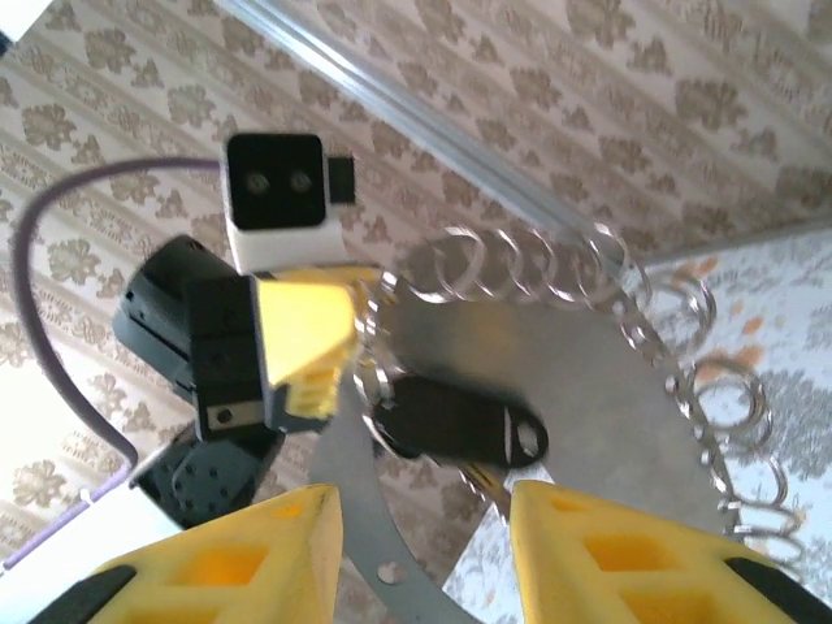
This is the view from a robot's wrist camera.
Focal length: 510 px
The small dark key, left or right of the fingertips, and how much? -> Right: 7 mm
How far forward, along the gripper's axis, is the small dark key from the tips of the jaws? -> Around 40 mm
